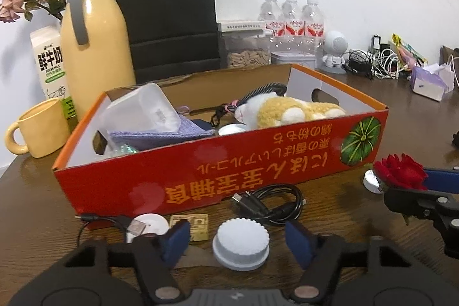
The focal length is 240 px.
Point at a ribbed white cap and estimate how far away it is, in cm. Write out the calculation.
Location: (240, 241)
Edge pixels: (212, 244), (268, 244)
Apparent size = 268 - 212 = 56 px
Physical size ~ 3.9 cm
Depth = focal length * physical size / apparent size = 240 * 3.9 / 56 = 16.7 cm
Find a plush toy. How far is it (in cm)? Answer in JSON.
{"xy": [266, 109], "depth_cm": 22.9}
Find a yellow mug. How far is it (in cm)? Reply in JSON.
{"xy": [44, 128], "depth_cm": 29.3}
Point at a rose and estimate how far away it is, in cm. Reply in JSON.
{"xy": [395, 172], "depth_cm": 14.4}
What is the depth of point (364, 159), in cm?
24.4
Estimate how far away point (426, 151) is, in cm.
27.2
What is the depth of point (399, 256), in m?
0.07
